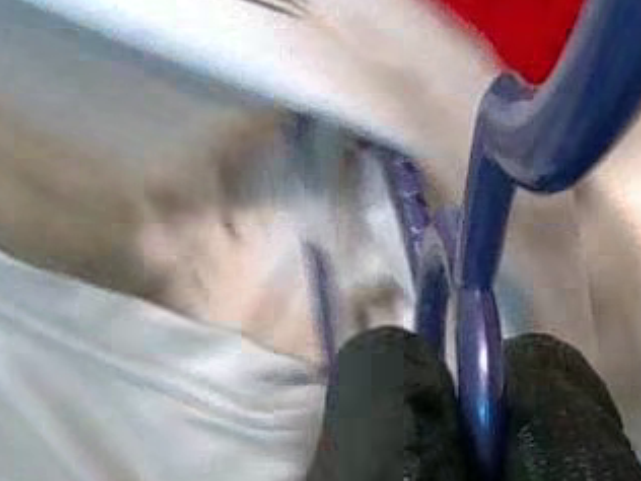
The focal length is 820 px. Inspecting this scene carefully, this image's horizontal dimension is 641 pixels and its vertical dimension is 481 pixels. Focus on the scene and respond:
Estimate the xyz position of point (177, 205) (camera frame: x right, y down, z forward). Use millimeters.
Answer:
(-41, -9, 248)

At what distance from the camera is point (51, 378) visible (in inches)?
10.07

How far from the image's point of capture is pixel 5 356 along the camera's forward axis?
256 mm

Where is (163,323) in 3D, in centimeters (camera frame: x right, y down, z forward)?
(-4.5, 2.4, 24.0)

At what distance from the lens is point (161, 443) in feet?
0.838

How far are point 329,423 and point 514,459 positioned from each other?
1.8 cm

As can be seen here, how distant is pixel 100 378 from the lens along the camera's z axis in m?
0.253

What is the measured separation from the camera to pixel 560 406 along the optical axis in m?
0.072

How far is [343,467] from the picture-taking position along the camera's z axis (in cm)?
6.7

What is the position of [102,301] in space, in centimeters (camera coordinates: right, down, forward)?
(-6.2, 1.8, 24.3)

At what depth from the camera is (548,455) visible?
0.067m

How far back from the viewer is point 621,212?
24.3 cm

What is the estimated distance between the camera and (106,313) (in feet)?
0.800
